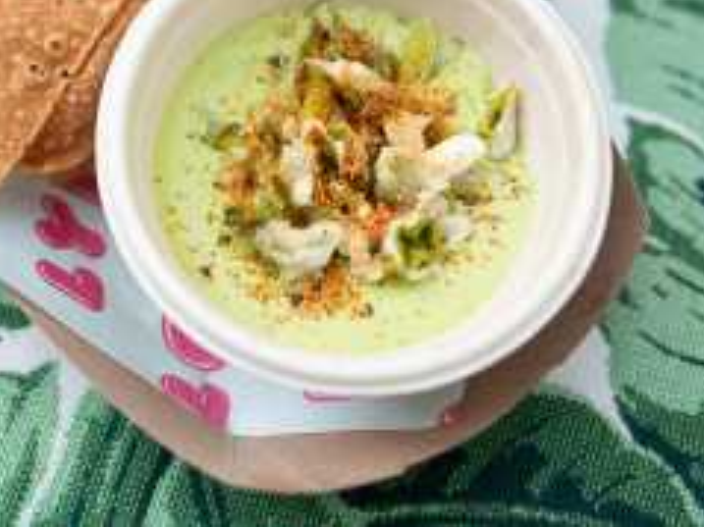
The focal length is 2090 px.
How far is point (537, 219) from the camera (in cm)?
47.3
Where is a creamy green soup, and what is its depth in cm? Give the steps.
Pixel: (337, 184)
Endpoints: (163, 122), (522, 234)
Size in pixels = sqrt((522 - 163)^2 + (234 - 122)^2) = 376 px
Actual size: about 8.6 cm
Distance from the camera = focal length * actual size / size in pixels = 2090 * 8.6 / 376 = 47.8 cm
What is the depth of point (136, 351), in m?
0.49
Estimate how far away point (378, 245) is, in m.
0.47
